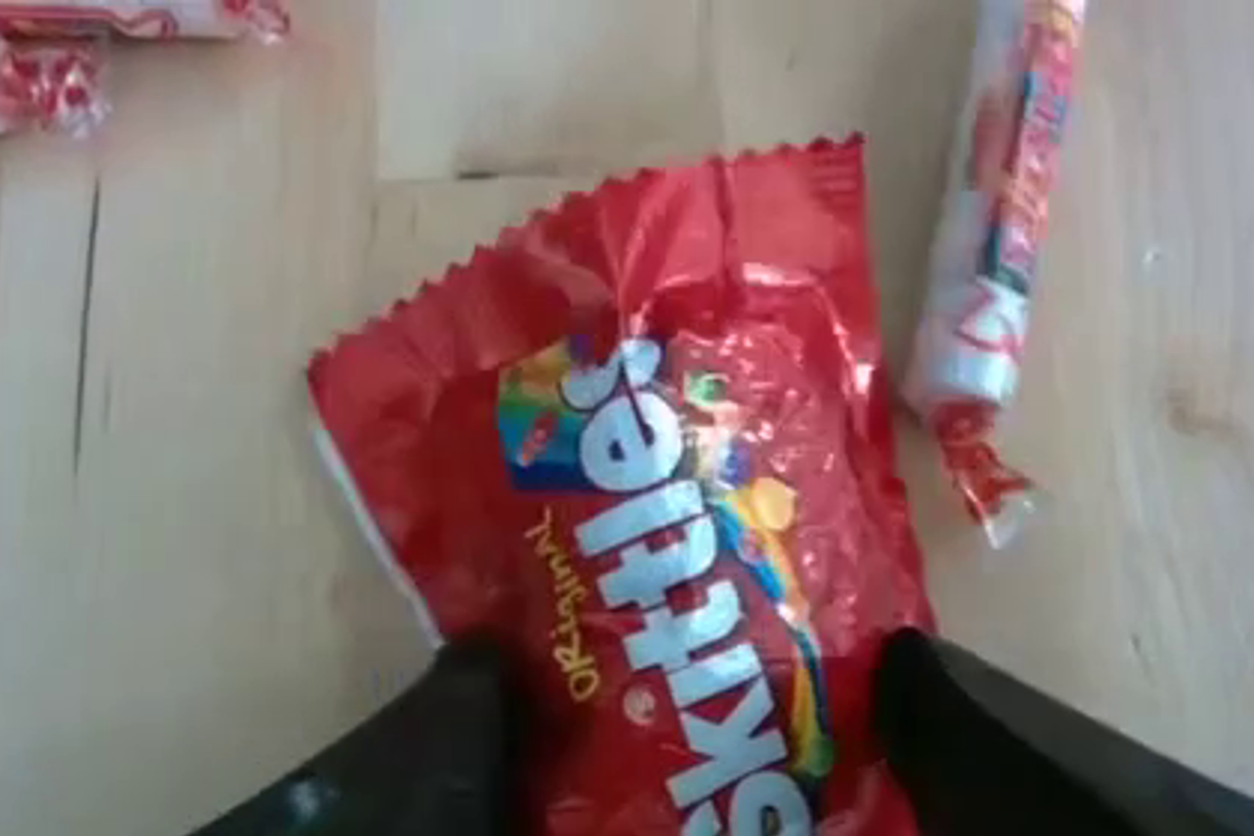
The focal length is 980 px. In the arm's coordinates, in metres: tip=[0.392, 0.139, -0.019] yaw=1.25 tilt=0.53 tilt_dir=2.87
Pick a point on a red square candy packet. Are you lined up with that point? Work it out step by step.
Red square candy packet: pixel (604, 413)
Where the gripper would land: (730, 698)
Error right in the picture ≈ -0.013 m
Error up in the picture ≈ 0.025 m
Picture right, in the arm's axes = (cos(yaw), sin(yaw)) = (cos(1.25), sin(1.25)) = (0.315, 0.949)
Picture up, in the arm's axes = (-sin(yaw), cos(yaw)) = (-0.949, 0.315)
Move = error right · picture right + error up · picture up = -0.013 · (0.315, 0.949) + 0.025 · (-0.949, 0.315) = (-0.028, -0.004) m
Goal = tip + move = (0.392, 0.139) + (-0.028, -0.004) = (0.364, 0.135) m
Distance to move = √((-0.028)² + (-0.004)²) = 0.028 m
Lined up (within 0.02 m)? 0.028 ≥ 0.02, so no
